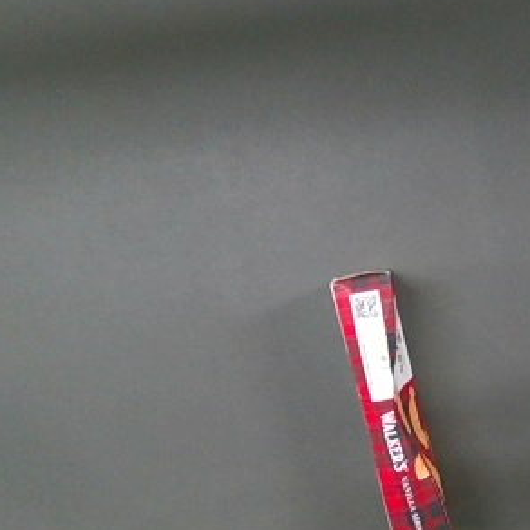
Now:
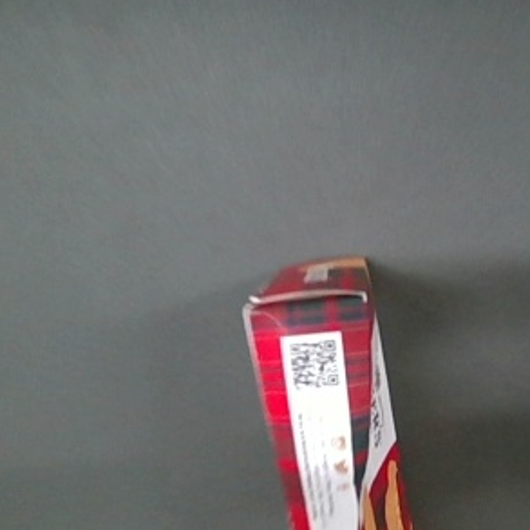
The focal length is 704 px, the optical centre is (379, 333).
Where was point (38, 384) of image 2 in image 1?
[199, 358]
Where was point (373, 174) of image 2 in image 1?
[388, 222]
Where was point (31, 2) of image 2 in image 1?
[196, 143]
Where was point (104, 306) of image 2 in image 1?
[237, 309]
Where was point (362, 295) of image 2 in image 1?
[388, 270]
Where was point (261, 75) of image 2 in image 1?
[322, 172]
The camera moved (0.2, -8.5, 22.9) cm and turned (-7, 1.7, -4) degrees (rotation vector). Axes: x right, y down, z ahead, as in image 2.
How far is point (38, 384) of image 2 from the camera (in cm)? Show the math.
Match in image 1: (199, 358)
Lens distortion: small
Corrected for the turn = (199, 358) rotated by (7, -1.7, 4) degrees = (177, 258)
Shift in x = 177 - 38 = 139 px
Pixels from centre = 177 - 379 = -202 px
Depth = (focal length · move right - pixels from centre · move ahead) / shift = (704 · 0.2 - (-202) · 22.9) / 139 = (140.8 - (-4625.8)) / 139 = 4766.6 / 139 = 34.3 cm
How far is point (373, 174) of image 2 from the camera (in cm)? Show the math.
Match in image 1: (388, 222)
Lens distortion: small
Corrected for the turn = (388, 222) rotated by (7, -1.7, 4) degrees = (378, 132)
Shift in y = 132 - 174 = -42 px
Pixels from centre = 132 - 333 = -201 px
Depth = (focal length · move down - pixels from centre · move ahead) / shift = (704 · (-8.5) - (-201) · 22.9) / (-42) = (-5984 - (-4602.9)) / (-42) = -1381.1 / (-42) = 32.9 cm
